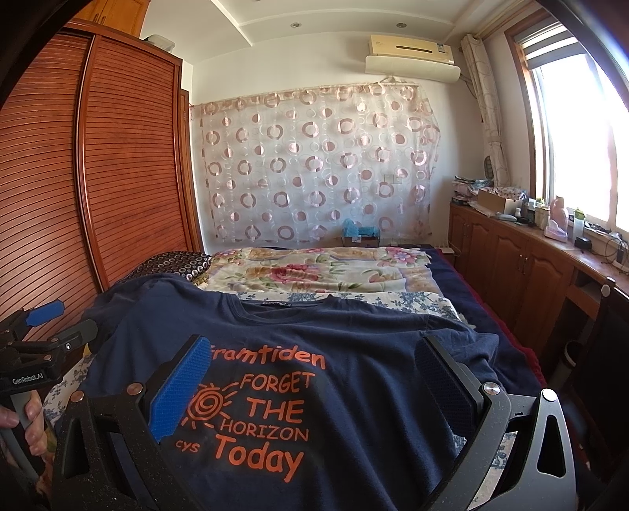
How far is the bed located at <444, 305> from me, looking through this camera, in meters?
Depth: 0.40 meters.
how far away is the navy T-shirt located at <353, 338> from the bed located at <444, 305>
Answer in meters.
They're about 0.21 meters apart.
Say how far the spot at pixel <290, 204> is from the spot at pixel <307, 277>. Answer in meters.
Looks like 1.13 meters.
How far does the navy T-shirt located at <353, 338> lie from the point of view of this shot, in meters?
Approximately 0.32 meters.
I'd like the distance from the camera to the spot at pixel <252, 193>. Answer in meters.
About 2.12 meters from the camera.
distance the spot at pixel <175, 221> and the spot at pixel <252, 193>
Answer in meters.
Estimated: 1.03 meters.
So how far away from us is the spot at pixel <175, 221> in this picture, in meters?
1.21 meters, roughly.
